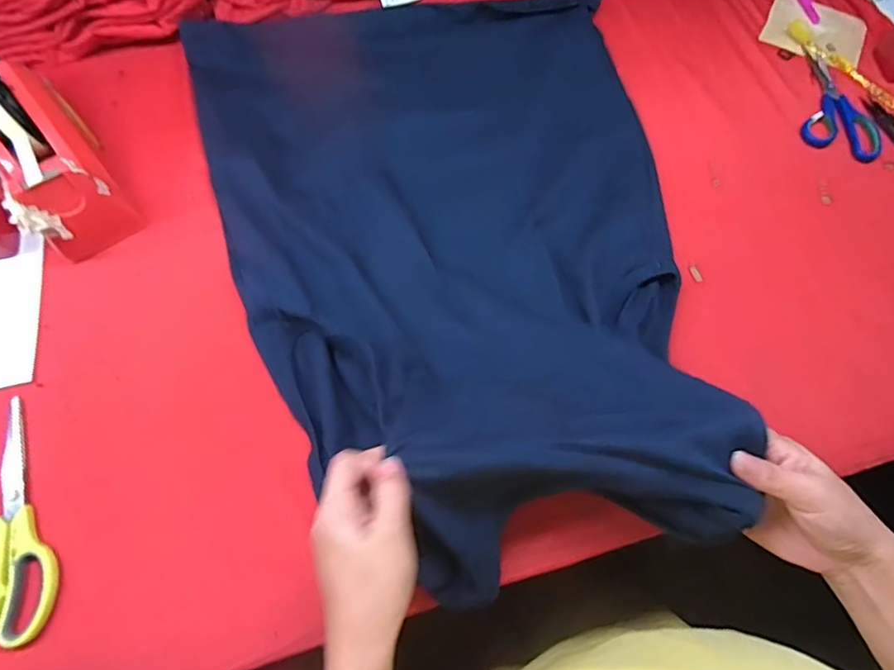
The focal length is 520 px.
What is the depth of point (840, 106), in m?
0.628
